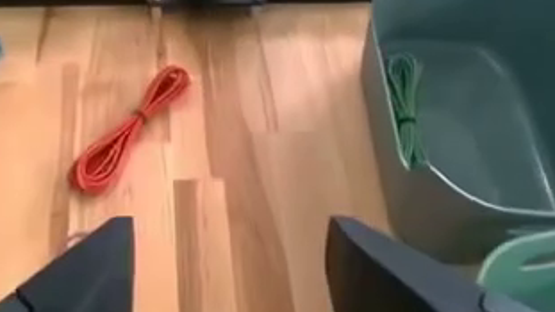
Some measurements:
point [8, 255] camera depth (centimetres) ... 43.8
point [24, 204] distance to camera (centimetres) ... 46.5
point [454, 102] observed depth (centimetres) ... 59.8
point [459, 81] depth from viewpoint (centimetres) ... 61.6
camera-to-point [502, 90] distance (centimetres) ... 61.7
